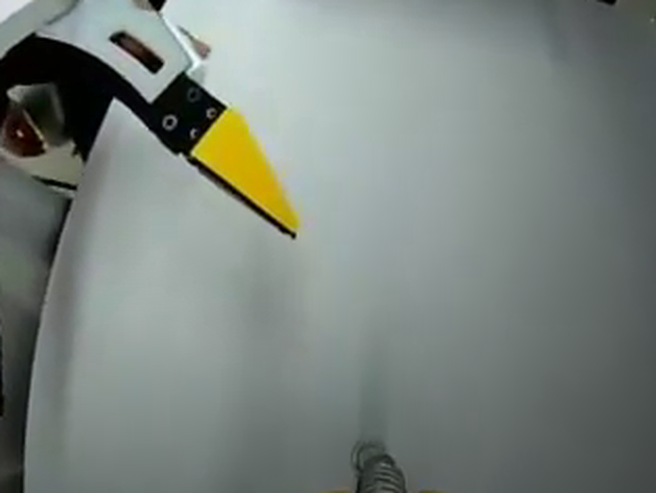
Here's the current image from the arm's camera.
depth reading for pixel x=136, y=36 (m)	0.138
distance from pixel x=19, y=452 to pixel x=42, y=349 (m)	0.068
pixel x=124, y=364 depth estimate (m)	0.207
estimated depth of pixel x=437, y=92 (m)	0.276
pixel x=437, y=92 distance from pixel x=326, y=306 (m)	0.161
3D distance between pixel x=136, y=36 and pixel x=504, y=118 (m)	0.225
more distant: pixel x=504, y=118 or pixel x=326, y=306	pixel x=504, y=118
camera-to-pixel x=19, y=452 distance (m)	0.199
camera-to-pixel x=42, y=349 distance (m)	0.211
